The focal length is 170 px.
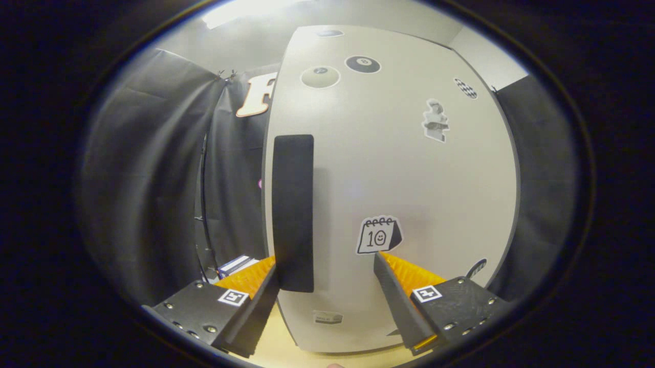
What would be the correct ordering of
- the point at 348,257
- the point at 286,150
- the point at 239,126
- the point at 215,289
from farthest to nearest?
the point at 239,126
the point at 348,257
the point at 286,150
the point at 215,289

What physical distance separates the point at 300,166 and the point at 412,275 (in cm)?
12.3

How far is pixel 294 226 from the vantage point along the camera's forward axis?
115 millimetres

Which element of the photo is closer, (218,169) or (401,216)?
(401,216)

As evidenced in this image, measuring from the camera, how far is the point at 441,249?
0.145 metres

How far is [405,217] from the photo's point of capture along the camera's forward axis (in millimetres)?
146

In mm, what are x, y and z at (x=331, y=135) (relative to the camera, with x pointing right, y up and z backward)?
(0, 59, -149)

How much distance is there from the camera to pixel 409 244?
0.478 feet

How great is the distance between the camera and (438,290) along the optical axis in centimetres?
6.6

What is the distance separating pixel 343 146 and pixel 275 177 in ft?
0.231

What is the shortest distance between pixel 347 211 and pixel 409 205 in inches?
2.34

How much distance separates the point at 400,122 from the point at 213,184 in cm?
66.6

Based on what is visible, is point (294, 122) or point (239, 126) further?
point (239, 126)

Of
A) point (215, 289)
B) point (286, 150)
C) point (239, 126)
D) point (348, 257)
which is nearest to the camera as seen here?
point (215, 289)

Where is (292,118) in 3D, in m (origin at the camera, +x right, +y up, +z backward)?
(-0.039, 0.083, -0.150)

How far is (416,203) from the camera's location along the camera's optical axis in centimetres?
14.7

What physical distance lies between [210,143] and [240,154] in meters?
0.171

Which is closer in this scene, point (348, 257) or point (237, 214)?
point (348, 257)

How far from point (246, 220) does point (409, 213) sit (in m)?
0.567

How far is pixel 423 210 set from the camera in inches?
5.77

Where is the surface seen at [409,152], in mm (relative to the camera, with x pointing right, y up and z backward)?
(76, 44, -148)

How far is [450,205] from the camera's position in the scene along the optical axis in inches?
5.77

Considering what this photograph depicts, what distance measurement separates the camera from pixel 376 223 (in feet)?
0.480
